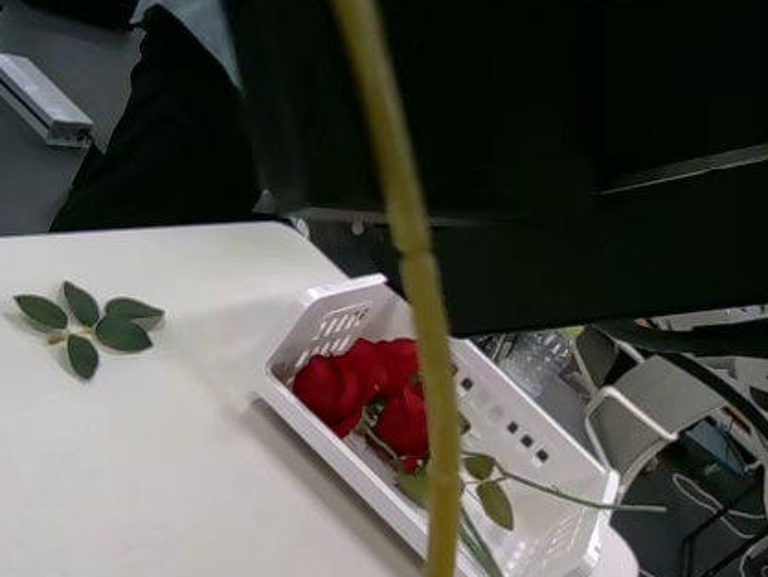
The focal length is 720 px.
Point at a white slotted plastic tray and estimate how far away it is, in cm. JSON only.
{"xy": [546, 548], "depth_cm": 76.2}
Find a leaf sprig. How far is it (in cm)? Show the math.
Position in the image: (122, 324)
Edge pixels: (28, 318), (146, 349)
Size in the image = √((146 − 28)² + (349 − 318)²) = 122 px
Physical size ≈ 10.3 cm
Depth = focal length × physical size / size in the image = 720 × 10.3 / 122 = 60.8 cm
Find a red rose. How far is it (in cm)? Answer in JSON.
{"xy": [403, 421], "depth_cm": 74.0}
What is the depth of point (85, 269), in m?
0.70
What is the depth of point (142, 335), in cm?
66.9
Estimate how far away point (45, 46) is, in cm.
289.4
